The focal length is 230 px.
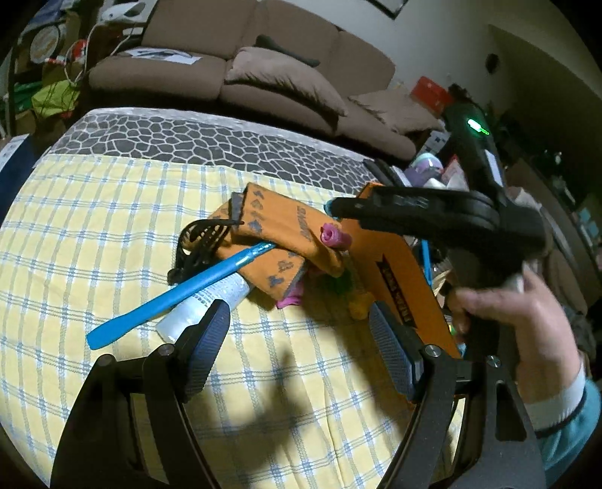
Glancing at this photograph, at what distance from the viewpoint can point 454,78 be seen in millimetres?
1623

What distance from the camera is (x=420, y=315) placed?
0.217 meters

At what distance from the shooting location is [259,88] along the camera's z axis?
0.764 meters

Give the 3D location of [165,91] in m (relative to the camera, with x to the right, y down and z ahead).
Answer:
(-0.503, -0.573, 0.632)

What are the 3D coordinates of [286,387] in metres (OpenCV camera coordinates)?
(-0.011, 0.127, 0.176)

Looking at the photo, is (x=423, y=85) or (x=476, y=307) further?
(x=423, y=85)

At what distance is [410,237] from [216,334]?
0.300 meters

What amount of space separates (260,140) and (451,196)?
409 millimetres

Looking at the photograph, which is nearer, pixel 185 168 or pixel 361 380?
pixel 361 380

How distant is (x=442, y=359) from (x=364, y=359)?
188mm

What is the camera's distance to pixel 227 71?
739 millimetres

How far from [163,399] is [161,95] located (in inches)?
38.53

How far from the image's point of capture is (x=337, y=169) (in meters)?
0.506

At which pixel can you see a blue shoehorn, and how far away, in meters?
[181, 293], 0.165 meters

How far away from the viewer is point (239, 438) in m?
0.130

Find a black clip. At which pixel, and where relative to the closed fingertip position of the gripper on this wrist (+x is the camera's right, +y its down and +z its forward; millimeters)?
(196,241), offset (-92, -36, 65)

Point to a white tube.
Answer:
[209, 299]

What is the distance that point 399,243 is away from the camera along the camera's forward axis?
0.253m

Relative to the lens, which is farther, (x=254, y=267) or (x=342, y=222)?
(x=342, y=222)

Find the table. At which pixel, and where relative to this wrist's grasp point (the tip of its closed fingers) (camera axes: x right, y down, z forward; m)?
(113, 211), offset (-0.212, -0.071, 0.071)

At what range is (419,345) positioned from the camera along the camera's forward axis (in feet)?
0.255
